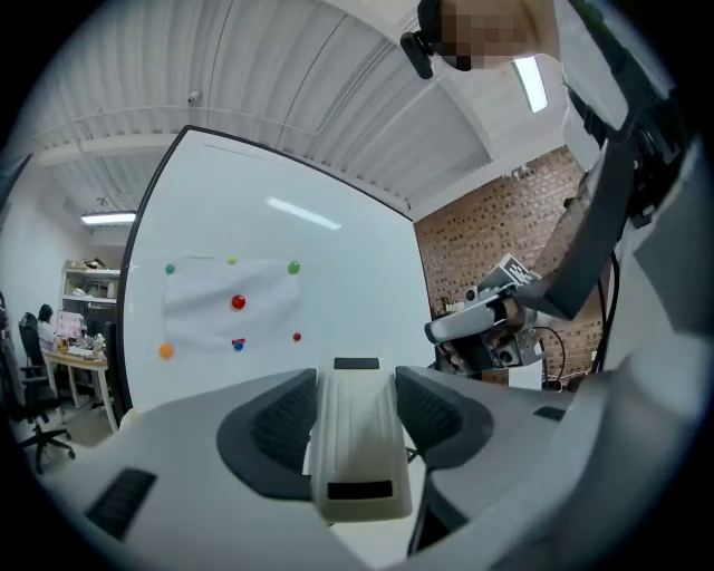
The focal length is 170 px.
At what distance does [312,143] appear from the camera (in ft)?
5.31

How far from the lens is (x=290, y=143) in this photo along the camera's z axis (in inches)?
61.13

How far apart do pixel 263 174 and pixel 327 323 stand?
55.0 cm

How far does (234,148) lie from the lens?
41.0 centimetres

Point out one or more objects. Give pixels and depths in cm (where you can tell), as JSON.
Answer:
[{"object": "whiteboard", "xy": [346, 291], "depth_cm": 60.6}, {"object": "eraser", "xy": [355, 446]}]

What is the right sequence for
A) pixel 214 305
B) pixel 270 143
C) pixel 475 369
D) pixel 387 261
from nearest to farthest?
pixel 475 369
pixel 214 305
pixel 387 261
pixel 270 143

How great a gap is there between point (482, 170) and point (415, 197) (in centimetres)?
123.1

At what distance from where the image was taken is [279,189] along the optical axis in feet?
1.66

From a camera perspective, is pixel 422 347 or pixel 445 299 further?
pixel 445 299

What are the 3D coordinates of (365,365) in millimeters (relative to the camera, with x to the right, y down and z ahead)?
(5, 62, 115)

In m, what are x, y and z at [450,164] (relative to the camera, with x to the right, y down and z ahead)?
(1.361, -1.723, 2.029)

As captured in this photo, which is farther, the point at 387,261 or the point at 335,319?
the point at 387,261

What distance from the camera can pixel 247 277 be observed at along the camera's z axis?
0.39 meters

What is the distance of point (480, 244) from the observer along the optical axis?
1.91 metres

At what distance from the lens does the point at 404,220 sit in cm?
105.0

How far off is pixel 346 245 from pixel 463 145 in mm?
2428

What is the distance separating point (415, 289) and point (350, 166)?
2.00 metres

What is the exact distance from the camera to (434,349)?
950mm
